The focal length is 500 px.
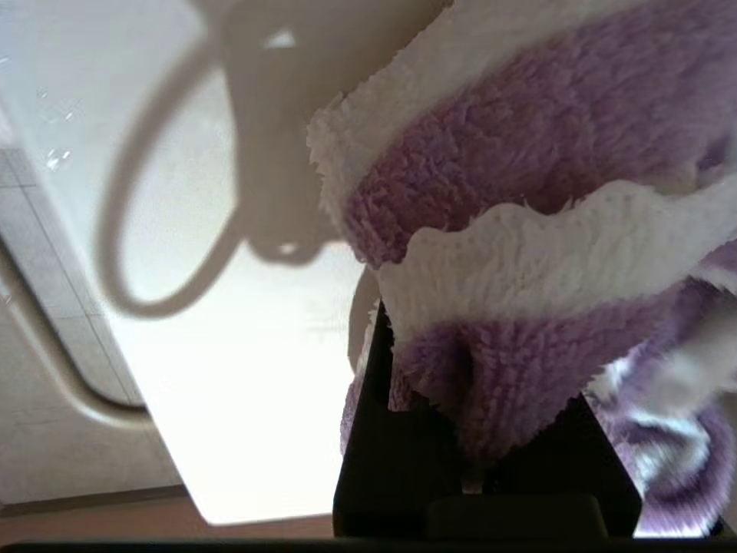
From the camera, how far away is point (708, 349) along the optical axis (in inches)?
4.93

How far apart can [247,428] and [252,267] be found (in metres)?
0.078

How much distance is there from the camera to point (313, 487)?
0.754 feet

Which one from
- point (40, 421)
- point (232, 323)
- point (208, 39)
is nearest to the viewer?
point (208, 39)

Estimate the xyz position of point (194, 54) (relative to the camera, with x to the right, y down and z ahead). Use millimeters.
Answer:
(-48, -62, 143)

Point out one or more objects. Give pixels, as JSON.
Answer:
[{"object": "towel", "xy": [527, 253]}]

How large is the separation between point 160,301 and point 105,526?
1.533m

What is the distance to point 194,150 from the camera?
15.7 cm

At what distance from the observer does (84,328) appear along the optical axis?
1154 mm

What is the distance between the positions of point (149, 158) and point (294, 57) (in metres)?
0.055

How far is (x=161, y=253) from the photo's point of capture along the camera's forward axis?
17.4cm

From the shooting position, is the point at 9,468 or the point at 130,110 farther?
the point at 9,468

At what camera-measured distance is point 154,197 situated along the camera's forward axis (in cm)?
16.4

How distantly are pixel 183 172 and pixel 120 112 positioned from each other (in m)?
0.023

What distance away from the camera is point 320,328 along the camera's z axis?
188 millimetres

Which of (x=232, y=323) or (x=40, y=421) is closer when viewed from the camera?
(x=232, y=323)

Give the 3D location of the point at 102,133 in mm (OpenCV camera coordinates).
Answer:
(-79, -43, 155)

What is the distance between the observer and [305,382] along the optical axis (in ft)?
0.661
